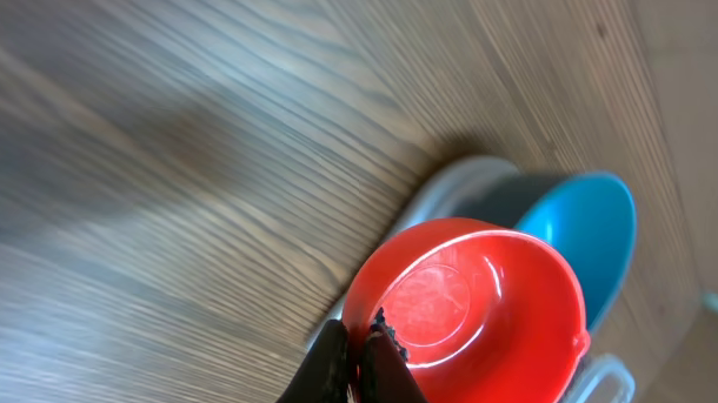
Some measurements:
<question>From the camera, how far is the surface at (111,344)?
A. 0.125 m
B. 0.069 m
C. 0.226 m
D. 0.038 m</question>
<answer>C</answer>
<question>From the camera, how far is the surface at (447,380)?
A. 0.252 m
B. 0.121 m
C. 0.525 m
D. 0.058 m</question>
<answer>B</answer>
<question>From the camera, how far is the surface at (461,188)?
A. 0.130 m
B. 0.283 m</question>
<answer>B</answer>
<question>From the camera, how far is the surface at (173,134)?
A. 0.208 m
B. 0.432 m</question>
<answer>A</answer>
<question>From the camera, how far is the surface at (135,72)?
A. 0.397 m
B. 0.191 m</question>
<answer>B</answer>
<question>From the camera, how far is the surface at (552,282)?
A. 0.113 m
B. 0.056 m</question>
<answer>A</answer>
